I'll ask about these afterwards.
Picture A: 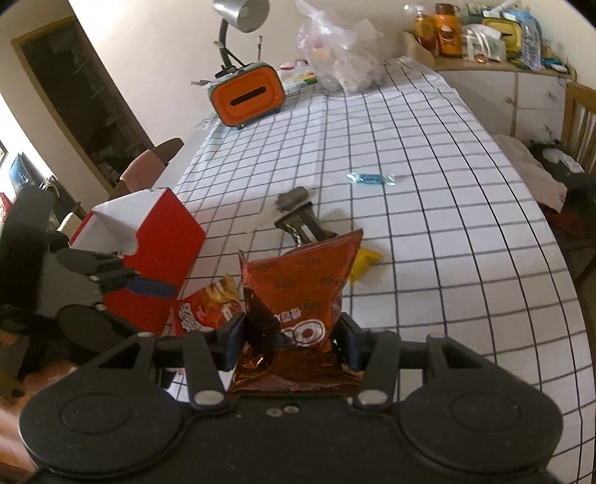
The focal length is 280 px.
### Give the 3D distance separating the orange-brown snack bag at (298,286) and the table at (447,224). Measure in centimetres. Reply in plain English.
The distance is about 25 centimetres.

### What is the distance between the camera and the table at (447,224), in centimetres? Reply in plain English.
29 centimetres or so.

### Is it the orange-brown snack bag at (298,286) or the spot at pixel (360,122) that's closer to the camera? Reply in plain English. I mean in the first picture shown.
The orange-brown snack bag at (298,286), it seems.

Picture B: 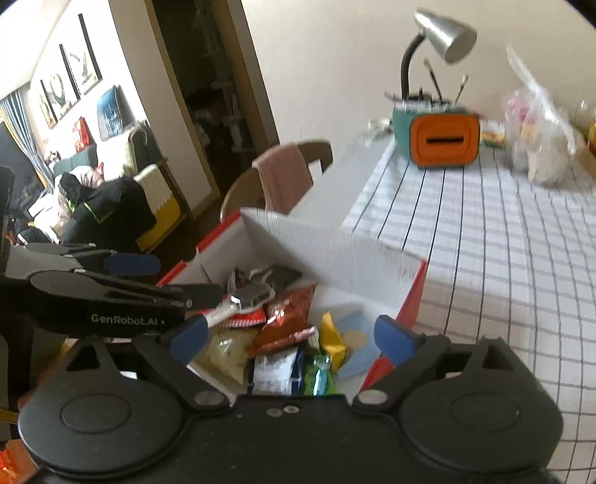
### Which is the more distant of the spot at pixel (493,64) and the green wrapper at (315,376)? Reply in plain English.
The spot at pixel (493,64), it's more distant.

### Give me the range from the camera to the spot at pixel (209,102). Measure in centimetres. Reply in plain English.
Somewhere near 282 centimetres.

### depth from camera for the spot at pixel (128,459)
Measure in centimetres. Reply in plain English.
Around 3 centimetres.

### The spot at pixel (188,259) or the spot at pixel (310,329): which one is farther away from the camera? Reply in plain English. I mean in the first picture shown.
It's the spot at pixel (188,259).

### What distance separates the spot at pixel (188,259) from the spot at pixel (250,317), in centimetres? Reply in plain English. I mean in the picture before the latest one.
Around 30 centimetres, point to point.

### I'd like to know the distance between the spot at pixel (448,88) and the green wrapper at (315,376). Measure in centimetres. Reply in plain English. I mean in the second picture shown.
Roughly 100 centimetres.

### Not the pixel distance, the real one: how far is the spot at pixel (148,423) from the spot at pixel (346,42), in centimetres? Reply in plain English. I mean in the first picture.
It comes to 60 centimetres.

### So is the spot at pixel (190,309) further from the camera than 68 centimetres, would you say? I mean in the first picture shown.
No

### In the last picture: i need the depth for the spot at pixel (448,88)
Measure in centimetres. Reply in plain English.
That's 73 centimetres.

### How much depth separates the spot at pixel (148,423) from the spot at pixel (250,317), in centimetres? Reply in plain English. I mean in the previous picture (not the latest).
That's about 8 centimetres.

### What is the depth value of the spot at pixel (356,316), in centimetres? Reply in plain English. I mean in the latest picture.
Roughly 35 centimetres from the viewpoint.

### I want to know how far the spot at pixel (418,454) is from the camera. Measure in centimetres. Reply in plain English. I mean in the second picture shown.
4 centimetres.

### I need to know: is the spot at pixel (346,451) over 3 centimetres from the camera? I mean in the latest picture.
Yes

